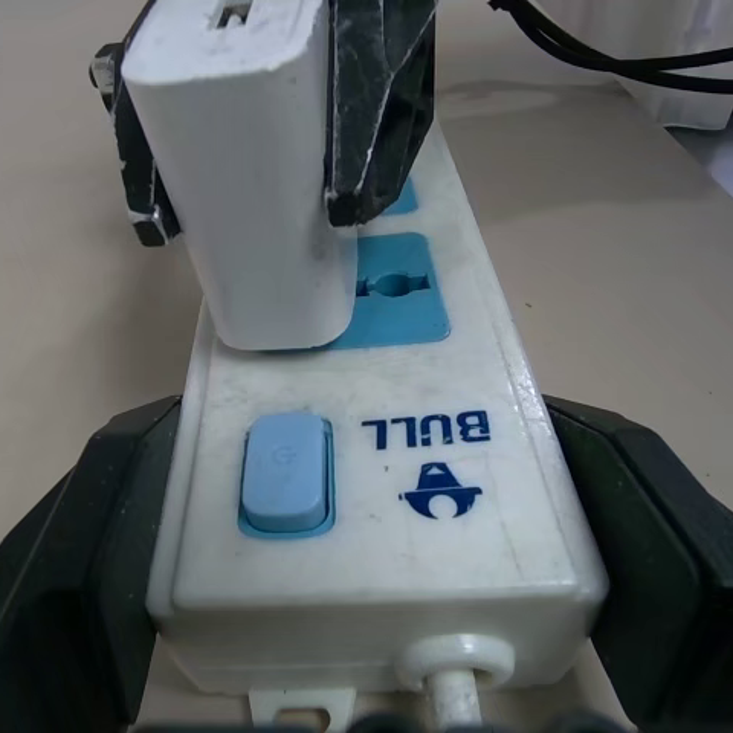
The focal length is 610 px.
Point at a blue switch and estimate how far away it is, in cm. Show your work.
Position in the image: (287, 472)
Edges: (243, 475), (332, 475)
Span in the image = 332 − 243 = 89 px
Real span ≈ 1.2 cm
Depth = focal length × real span ÷ span in the image = 610 × 1.2 ÷ 89 = 8.2 cm
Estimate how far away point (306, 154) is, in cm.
7.2
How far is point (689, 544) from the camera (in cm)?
6.1
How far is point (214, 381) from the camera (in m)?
0.101
